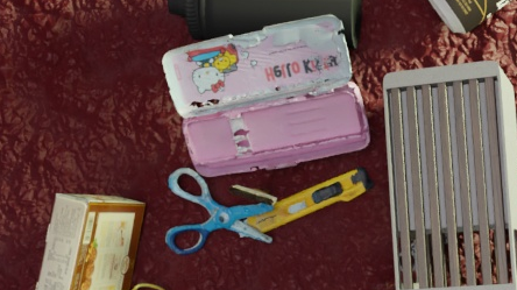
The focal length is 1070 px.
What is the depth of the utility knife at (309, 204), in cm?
117.1
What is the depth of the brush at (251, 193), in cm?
111.3
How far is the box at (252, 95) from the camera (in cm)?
113.3
